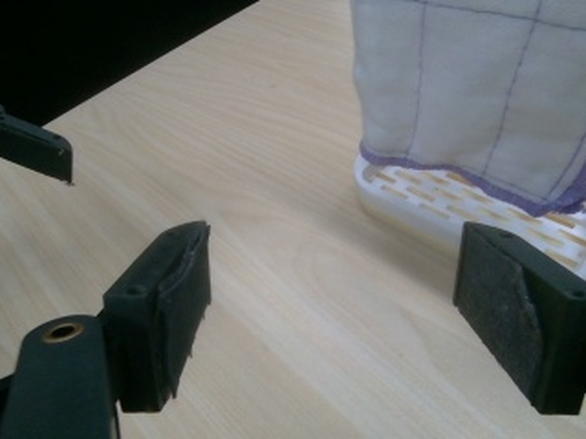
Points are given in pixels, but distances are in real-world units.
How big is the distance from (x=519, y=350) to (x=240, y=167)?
29.6 cm

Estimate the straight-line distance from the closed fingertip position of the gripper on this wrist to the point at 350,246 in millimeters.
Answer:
167

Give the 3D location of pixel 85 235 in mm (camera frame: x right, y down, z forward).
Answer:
(-172, 13, 328)

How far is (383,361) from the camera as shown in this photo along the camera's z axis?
222mm

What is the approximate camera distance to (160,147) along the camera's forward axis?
0.39m

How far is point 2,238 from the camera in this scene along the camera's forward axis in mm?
342

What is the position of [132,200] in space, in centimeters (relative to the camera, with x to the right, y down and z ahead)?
(-13.9, -1.7, 34.6)

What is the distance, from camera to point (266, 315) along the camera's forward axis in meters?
0.25

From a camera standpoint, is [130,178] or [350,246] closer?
[350,246]

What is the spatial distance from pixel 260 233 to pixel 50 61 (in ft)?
2.15

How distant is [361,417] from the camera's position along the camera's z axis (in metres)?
0.21

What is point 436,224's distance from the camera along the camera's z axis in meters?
0.25

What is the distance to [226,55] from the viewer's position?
1.590ft

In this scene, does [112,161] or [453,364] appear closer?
[453,364]

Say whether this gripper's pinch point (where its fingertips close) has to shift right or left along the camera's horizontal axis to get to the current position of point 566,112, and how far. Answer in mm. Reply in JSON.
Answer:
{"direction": "right", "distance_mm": 99}

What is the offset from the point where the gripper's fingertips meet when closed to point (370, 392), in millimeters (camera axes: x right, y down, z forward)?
(32, 85, 100)

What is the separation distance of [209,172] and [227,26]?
11.42 inches

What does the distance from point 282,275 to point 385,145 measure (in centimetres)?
11.0

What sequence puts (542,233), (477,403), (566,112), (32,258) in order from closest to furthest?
(566,112) < (477,403) < (542,233) < (32,258)

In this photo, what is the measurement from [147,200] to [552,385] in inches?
12.81

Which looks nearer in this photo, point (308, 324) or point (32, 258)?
point (308, 324)

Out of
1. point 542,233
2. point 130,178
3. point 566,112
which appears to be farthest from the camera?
point 130,178

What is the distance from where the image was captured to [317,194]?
1.026ft

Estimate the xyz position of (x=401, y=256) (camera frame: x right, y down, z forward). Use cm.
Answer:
(7.2, 2.5, 26.3)

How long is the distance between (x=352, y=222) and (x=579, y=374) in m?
0.22

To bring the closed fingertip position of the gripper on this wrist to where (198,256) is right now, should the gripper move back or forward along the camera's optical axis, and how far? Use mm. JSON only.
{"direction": "back", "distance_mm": 25}

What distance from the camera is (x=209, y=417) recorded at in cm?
21.9
